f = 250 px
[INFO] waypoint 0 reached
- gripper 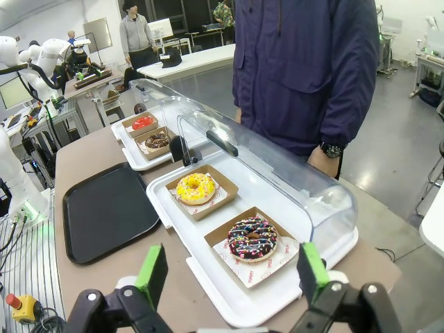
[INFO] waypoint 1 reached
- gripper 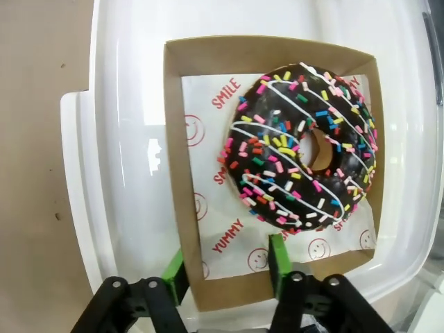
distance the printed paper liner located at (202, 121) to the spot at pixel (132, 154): 4.4 centimetres
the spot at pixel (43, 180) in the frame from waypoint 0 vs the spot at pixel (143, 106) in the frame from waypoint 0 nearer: The spot at pixel (143, 106) in the frame from waypoint 0
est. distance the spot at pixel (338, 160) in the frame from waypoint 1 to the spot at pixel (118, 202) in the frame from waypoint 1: 12.4 centimetres
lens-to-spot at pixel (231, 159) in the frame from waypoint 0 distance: 71.6 centimetres
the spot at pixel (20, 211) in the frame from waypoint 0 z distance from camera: 75.7 centimetres
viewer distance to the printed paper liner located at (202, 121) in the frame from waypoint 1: 13.8 centimetres
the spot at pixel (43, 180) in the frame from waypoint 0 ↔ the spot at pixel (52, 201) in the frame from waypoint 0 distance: 160.9 centimetres
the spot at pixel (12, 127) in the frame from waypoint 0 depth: 166.0 centimetres
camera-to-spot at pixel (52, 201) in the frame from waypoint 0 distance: 87.9 centimetres
